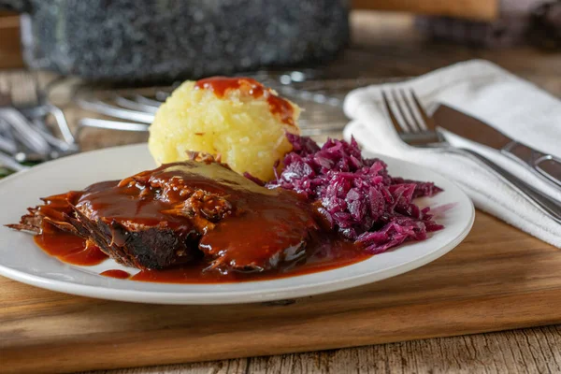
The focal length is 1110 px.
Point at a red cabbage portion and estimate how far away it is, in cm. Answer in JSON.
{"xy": [357, 194], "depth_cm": 54.1}
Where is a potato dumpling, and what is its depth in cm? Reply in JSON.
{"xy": [224, 123], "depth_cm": 62.2}
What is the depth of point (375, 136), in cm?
72.2
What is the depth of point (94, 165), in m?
0.64
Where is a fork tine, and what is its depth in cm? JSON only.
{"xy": [391, 113], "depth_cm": 73.0}
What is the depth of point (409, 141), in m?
0.70
